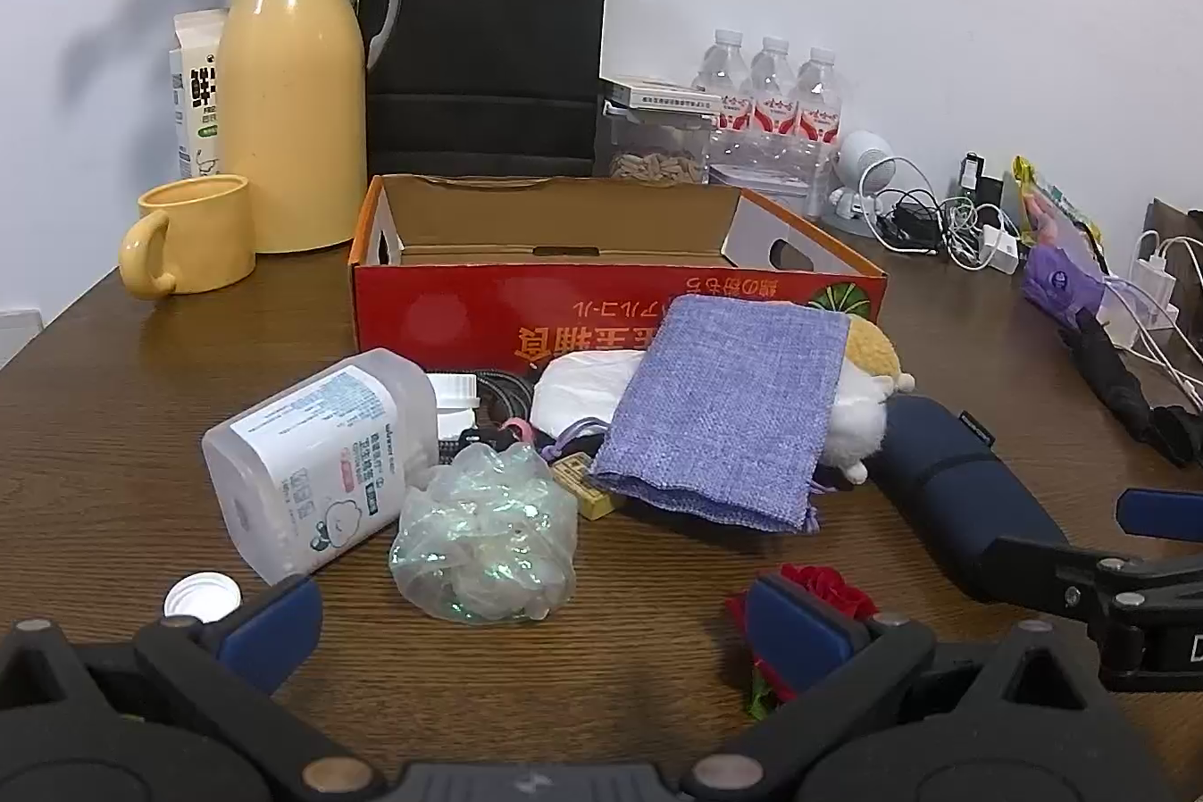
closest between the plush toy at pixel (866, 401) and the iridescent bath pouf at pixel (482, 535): the iridescent bath pouf
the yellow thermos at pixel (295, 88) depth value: 471mm
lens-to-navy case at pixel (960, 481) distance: 263mm
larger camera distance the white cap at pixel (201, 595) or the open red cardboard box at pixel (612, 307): the open red cardboard box
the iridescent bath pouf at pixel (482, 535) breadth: 58mm
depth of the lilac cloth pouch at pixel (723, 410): 276mm
